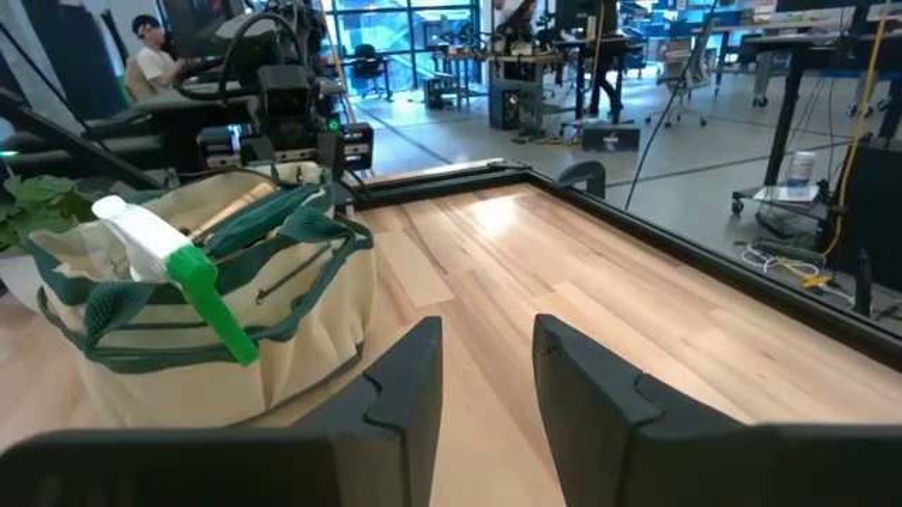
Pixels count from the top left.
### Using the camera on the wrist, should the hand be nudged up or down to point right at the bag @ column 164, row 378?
down

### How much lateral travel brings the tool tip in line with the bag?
left by 169 mm

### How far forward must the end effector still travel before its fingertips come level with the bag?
116 mm

